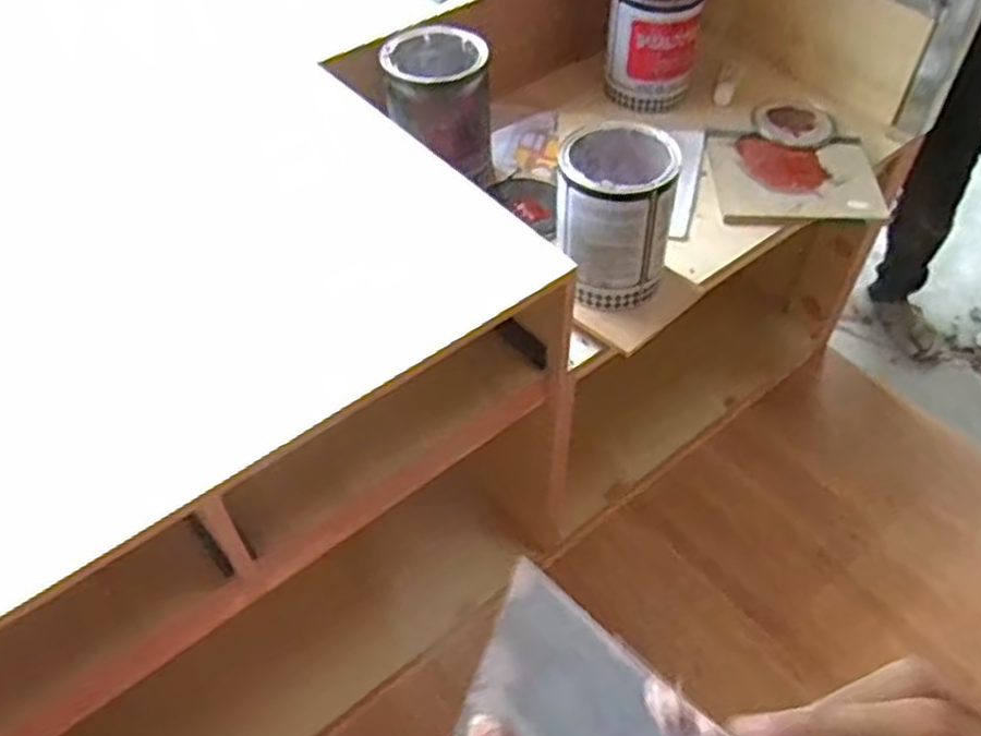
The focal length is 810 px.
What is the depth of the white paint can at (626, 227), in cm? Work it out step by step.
Opposite edges: (628, 121), (595, 309)
Physical size ≈ 27.0 cm
Size in the image = sqrt((628 - 595)^2 + (309 - 121)^2) = 191 px
Distance = focal length * physical size / size in the image = 810 * 27.0 / 191 = 114.5 cm
